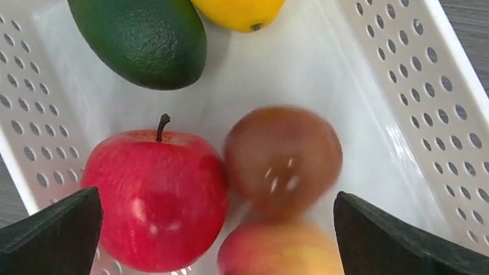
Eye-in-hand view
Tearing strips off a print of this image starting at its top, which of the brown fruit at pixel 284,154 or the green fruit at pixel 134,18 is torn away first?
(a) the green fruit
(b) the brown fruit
a
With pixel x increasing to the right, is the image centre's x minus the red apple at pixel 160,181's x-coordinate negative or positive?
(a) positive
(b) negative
a
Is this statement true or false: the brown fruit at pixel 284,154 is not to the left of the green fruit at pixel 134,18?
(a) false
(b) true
b
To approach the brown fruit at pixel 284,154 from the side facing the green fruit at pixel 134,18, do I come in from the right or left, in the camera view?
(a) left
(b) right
a
